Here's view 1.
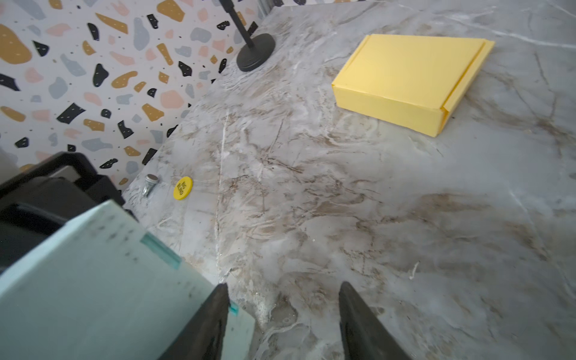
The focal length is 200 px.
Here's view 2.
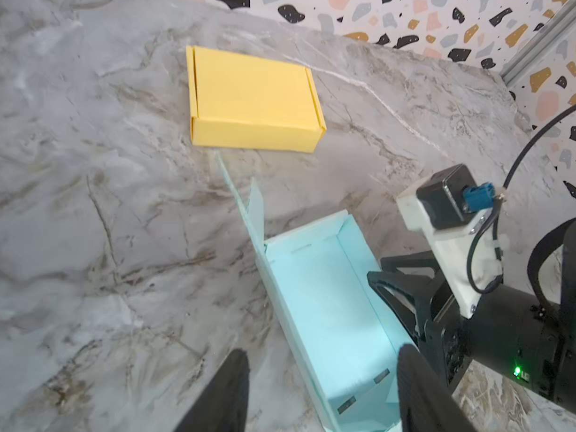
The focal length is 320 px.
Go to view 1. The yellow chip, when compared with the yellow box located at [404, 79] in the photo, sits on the left.
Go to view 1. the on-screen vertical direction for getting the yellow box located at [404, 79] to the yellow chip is down
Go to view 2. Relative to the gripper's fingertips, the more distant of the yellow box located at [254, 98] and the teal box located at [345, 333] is the yellow box.
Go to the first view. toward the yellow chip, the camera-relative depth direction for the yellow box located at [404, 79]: farther
